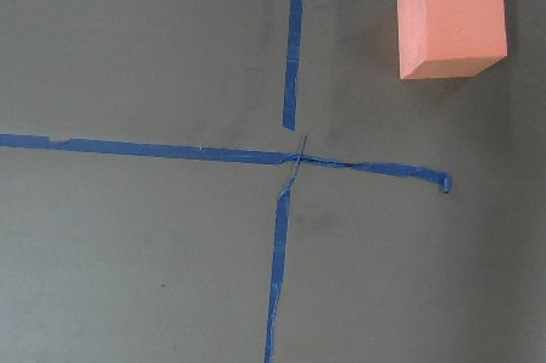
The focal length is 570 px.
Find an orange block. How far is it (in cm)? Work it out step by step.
Location: (452, 22)
Edges: (397, 24), (504, 20)
Size in the image = sqrt((504 - 397)^2 + (24 - 20)^2) = 107 px
Physical size: about 7.9 cm
Distance = focal length * physical size / size in the image = 570 * 7.9 / 107 = 42.1 cm
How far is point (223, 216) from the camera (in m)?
0.459
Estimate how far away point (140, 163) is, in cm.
45.4
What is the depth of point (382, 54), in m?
0.450
